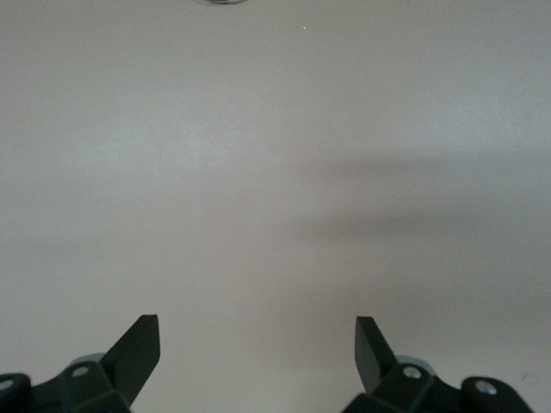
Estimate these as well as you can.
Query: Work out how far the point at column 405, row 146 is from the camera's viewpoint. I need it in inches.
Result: 20.3 inches
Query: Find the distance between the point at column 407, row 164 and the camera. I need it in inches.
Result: 20.5 inches
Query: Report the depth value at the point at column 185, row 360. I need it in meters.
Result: 0.592 meters
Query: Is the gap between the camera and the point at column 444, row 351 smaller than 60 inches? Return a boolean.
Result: true
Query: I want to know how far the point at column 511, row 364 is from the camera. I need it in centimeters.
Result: 57.0 centimeters
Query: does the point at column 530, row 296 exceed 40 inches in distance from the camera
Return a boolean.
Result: false
